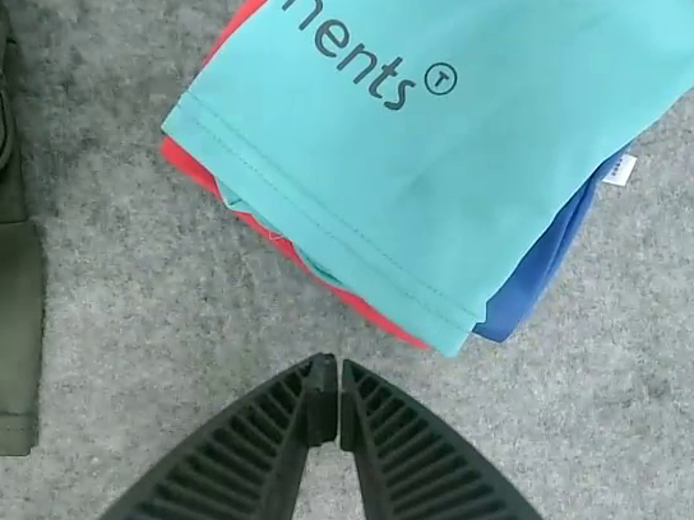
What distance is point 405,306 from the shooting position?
0.199 metres

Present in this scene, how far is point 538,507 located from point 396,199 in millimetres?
196

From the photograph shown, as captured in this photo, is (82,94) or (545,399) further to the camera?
(545,399)

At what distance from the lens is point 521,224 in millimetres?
203

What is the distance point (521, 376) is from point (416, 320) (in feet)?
0.385

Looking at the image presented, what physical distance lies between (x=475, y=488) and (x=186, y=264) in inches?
7.83

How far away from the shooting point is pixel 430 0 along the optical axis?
0.210 m

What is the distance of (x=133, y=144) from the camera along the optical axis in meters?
0.257

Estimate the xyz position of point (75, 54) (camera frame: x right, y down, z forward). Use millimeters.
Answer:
(-113, -86, 251)

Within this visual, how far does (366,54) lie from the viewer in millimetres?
214

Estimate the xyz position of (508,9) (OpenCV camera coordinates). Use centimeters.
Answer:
(5.7, -8.9, 20.4)

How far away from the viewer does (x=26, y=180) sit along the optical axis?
25.3 centimetres

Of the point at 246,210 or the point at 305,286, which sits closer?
the point at 246,210

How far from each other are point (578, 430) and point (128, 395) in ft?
0.733

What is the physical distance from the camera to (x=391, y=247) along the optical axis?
0.656 feet

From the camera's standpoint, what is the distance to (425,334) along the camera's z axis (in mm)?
199

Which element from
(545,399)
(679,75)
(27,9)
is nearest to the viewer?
(679,75)

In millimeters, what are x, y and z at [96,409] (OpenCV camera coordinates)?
(-111, 67, 262)

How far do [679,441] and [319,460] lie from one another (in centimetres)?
19.5

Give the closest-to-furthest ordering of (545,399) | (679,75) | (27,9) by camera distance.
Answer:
1. (679,75)
2. (27,9)
3. (545,399)

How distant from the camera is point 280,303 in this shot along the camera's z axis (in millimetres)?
269

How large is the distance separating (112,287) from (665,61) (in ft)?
0.775
